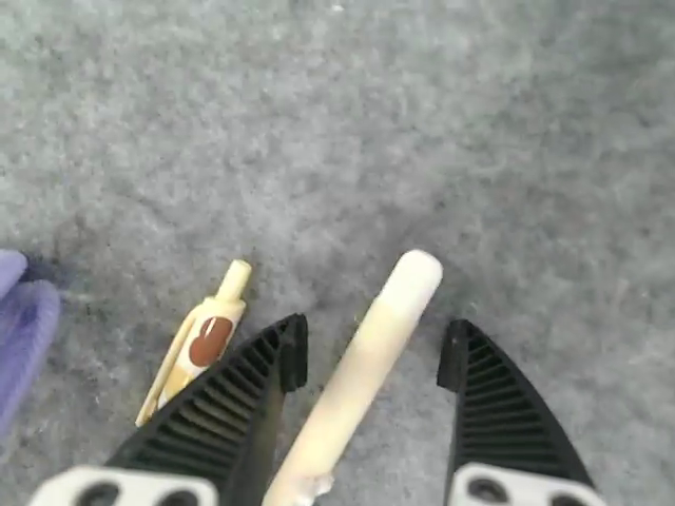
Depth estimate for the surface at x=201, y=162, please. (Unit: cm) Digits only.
12.9

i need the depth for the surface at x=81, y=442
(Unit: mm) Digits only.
145

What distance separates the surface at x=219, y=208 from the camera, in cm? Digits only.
13.0

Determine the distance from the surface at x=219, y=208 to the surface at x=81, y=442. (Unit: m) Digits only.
0.085

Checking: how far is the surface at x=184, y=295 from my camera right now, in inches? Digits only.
5.3

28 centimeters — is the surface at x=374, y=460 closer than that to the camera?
Yep.

